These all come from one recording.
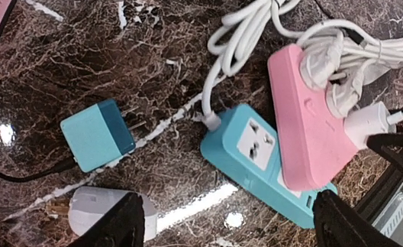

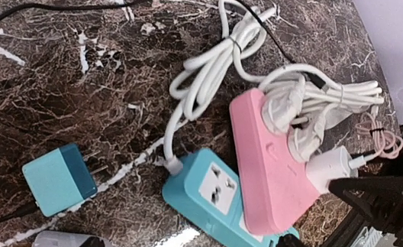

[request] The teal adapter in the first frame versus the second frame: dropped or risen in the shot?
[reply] Risen.
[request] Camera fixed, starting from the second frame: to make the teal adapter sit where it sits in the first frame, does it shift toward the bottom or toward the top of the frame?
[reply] Toward the top.
